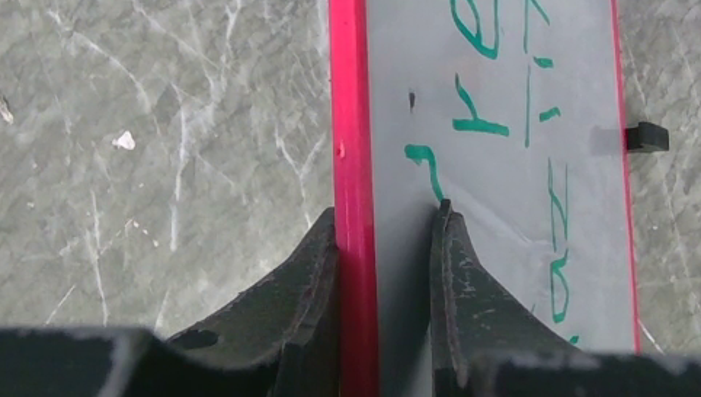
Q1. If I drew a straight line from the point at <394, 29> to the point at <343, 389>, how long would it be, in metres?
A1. 0.072m

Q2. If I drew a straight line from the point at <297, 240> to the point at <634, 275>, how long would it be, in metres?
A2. 0.202m

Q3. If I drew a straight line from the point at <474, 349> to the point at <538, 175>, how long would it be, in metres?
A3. 0.147m

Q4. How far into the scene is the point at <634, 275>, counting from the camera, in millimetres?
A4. 364mm

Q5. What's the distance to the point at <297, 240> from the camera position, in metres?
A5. 0.373m

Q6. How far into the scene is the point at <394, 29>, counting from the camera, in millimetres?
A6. 131mm

